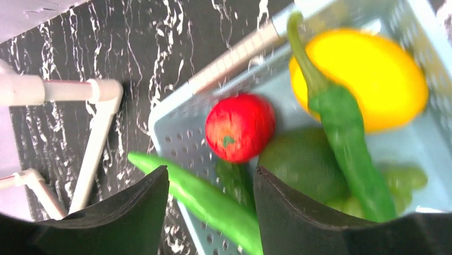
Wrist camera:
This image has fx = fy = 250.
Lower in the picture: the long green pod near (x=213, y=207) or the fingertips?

The long green pod near (x=213, y=207) is lower in the picture.

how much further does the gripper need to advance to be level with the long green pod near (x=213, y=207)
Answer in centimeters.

Approximately 0.7 cm.

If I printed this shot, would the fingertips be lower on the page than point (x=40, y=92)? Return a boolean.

True.

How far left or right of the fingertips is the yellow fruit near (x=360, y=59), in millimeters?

95 mm right, roughly.

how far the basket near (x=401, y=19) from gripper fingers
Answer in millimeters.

That's about 148 mm.

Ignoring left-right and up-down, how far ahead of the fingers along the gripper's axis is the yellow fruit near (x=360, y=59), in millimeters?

About 54 mm, forward only.

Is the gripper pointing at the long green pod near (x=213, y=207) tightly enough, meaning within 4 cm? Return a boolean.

false

